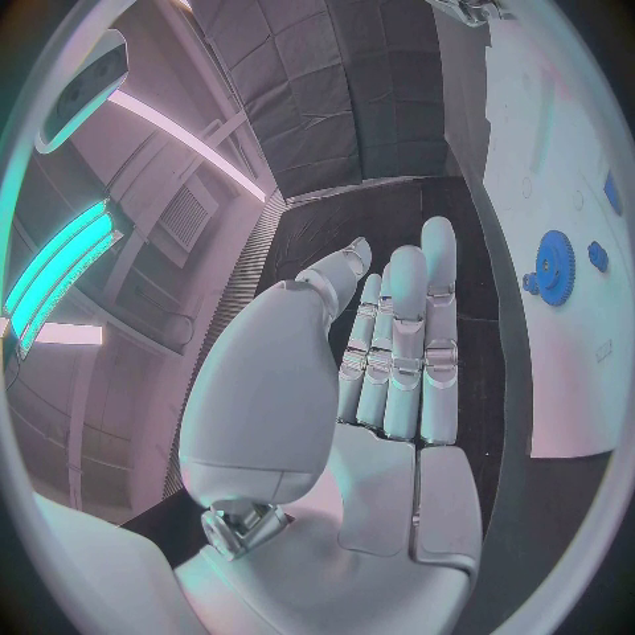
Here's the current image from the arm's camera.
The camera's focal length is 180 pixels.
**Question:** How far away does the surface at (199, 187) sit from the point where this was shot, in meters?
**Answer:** 1.417 m

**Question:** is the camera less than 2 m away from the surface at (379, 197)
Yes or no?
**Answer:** yes

